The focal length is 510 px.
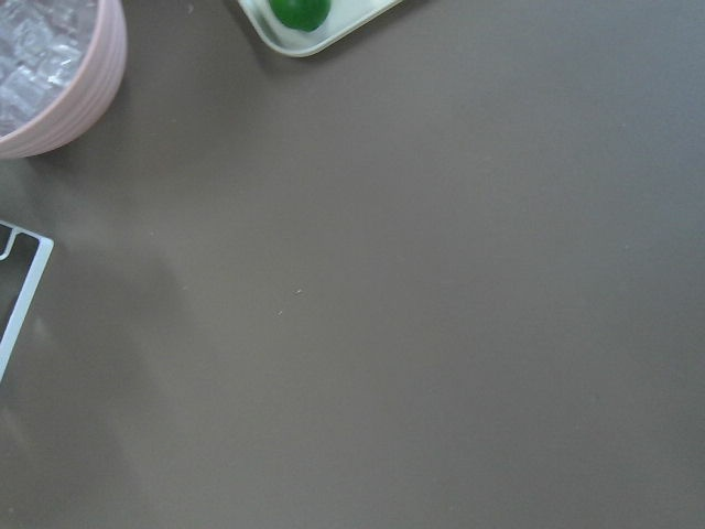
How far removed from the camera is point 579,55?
0.34 metres

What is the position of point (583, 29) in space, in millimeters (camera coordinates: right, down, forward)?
(155, -160, 344)

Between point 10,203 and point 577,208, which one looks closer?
point 577,208

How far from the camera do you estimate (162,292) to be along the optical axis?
0.37 metres

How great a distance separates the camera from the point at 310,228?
36.1 centimetres

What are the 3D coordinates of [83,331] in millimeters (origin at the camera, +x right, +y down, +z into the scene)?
(-195, 46, 370)

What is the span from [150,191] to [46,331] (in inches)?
4.96

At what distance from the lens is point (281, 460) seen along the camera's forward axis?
354 mm

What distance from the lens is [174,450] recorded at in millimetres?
362

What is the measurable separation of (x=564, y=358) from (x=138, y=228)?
310 mm

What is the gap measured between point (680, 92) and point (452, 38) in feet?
0.50

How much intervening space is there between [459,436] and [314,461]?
0.329ft

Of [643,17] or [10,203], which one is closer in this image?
[643,17]

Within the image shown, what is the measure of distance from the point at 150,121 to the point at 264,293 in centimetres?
15.6

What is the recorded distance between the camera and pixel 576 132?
339 millimetres

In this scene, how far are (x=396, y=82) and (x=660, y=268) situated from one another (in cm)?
21.4

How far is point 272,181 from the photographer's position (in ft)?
1.20

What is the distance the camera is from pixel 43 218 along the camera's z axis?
14.92 inches

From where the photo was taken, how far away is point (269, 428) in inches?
14.04

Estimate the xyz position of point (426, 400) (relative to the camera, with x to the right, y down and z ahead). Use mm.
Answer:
(50, 89, 344)

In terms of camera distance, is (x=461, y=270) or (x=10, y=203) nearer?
(x=461, y=270)
